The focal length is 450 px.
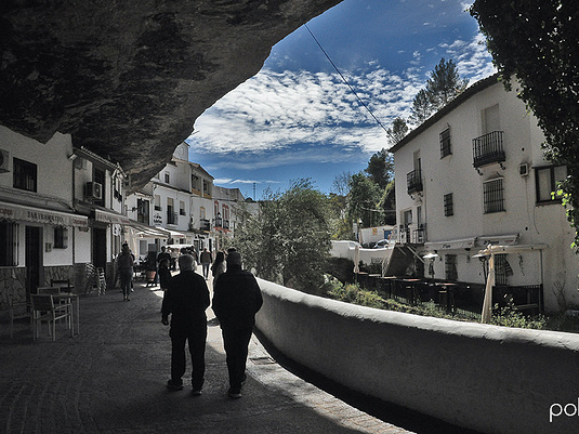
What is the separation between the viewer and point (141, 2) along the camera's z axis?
7729mm

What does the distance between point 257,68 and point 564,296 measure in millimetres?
12969

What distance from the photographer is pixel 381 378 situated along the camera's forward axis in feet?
14.7

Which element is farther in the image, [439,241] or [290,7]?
[439,241]

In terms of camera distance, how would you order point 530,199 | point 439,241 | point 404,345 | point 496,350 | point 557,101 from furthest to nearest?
1. point 439,241
2. point 530,199
3. point 557,101
4. point 404,345
5. point 496,350

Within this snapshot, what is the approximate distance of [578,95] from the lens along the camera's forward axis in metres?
6.00

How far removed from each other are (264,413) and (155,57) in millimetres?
8325

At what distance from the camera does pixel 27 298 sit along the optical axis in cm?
1105

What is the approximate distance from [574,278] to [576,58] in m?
12.1

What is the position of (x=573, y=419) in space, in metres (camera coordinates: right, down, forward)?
(1.90, 1.36, 3.03)

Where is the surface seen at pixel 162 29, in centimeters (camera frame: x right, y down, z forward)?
(-254, -374, 886)

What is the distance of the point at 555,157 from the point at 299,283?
13129 mm

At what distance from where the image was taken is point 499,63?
6.72 m

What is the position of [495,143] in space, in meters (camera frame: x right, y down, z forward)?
(8.45, -3.02, 18.51)

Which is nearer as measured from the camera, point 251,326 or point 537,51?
point 251,326

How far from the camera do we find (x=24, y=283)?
11435mm

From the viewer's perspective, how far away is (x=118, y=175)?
19889mm

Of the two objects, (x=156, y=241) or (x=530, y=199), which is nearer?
(x=530, y=199)

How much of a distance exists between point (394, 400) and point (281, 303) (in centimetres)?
287

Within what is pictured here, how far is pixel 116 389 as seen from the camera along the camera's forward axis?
203 inches

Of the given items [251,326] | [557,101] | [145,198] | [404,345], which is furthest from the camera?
[145,198]

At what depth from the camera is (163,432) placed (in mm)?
3901

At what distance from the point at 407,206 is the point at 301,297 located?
2427 centimetres
